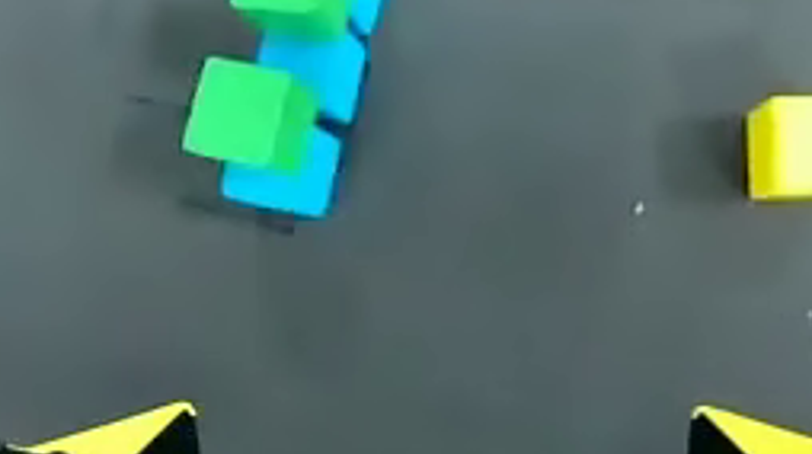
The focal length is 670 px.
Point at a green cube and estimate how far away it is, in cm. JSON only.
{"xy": [250, 110], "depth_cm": 19.4}
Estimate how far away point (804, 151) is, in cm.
19.5
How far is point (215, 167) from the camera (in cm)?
25.7
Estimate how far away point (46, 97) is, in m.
0.276
